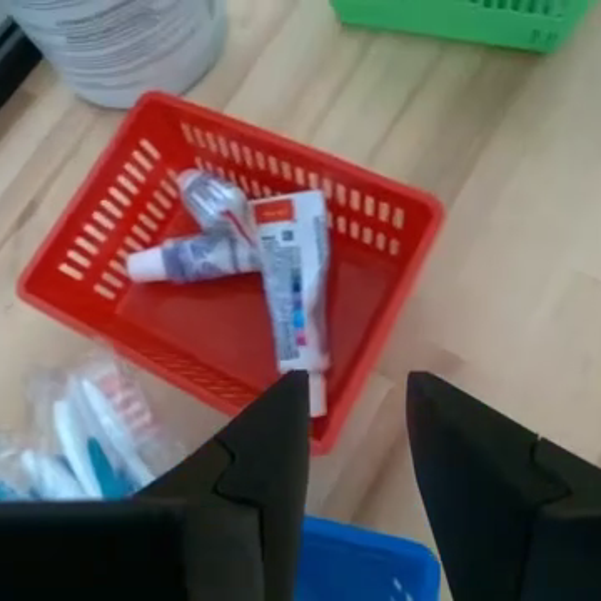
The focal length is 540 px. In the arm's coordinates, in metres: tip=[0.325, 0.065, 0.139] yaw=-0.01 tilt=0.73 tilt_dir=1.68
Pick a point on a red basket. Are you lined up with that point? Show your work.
Red basket: at (191, 331)
Spot straight below the gripper: (372, 464)
Gap right in the picture ≈ -0.087 m
Gap up in the picture ≈ 0.065 m
Picture right, in the arm's axes = (cos(yaw), sin(yaw)) = (cos(-0.01), sin(-0.01)) = (1.000, -0.010)
Picture up, in the arm's axes = (-sin(yaw), cos(yaw)) = (0.010, 1.000)
Move = gap right * picture right + gap up * picture up = -0.087 * (1.000, -0.010) + 0.065 * (0.010, 1.000) = (-0.086, 0.066) m
Target = tip + move = (0.325, 0.065) + (-0.086, 0.066) = (0.239, 0.131) m
Length of the move = sqrt((-0.086)^2 + 0.066^2) = 0.108 m
Lined up (within 0.02 m)? 0.108 >= 0.02, so no
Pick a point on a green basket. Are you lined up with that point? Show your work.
Green basket: at (516, 24)
Spot straight below the gripper: (372, 464)
Gap right in the picture ≈ 0.084 m
Gap up in the picture ≈ 0.212 m
Picture right, in the arm's axes = (cos(yaw), sin(yaw)) = (cos(-0.01), sin(-0.01)) = (1.000, -0.010)
Picture up, in the arm's axes = (-sin(yaw), cos(yaw)) = (0.010, 1.000)
Move = gap right * picture right + gap up * picture up = 0.084 * (1.000, -0.010) + 0.212 * (0.010, 1.000) = (0.086, 0.211) m
Target = tip + move = (0.325, 0.065) + (0.086, 0.211) = (0.411, 0.276) m
Length of the move = sqrt(0.086^2 + 0.211^2) = 0.228 m
Lined up (within 0.02 m)? 0.228 >= 0.02, so no
